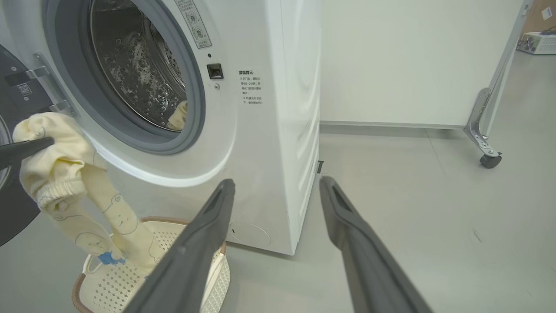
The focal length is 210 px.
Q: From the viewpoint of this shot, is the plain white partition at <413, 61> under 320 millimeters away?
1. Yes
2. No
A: 2
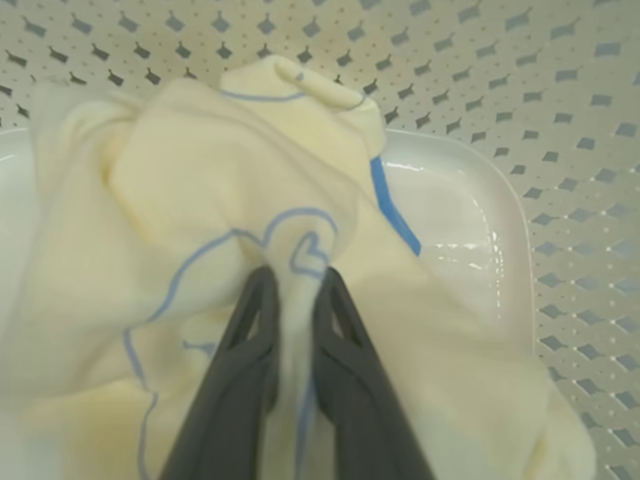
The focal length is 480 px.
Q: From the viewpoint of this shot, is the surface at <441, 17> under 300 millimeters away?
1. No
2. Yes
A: 2
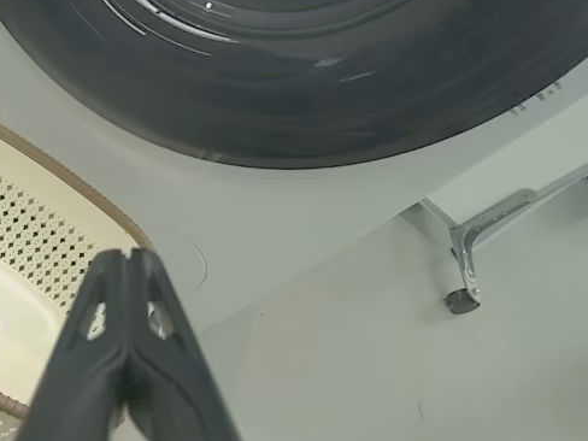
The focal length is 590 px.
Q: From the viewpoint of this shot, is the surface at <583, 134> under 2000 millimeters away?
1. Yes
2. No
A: 1
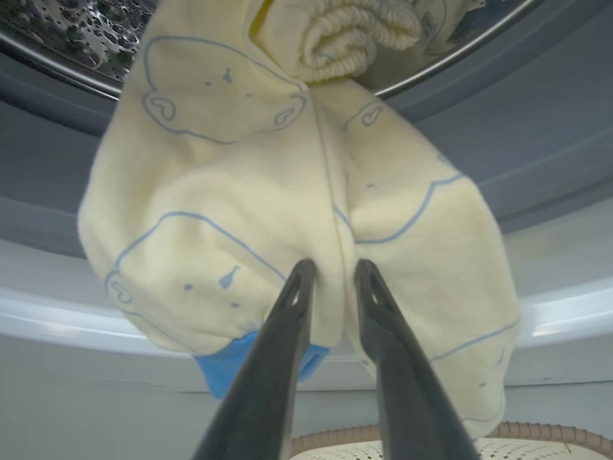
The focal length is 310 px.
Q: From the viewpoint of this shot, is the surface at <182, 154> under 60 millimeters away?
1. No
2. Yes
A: 1
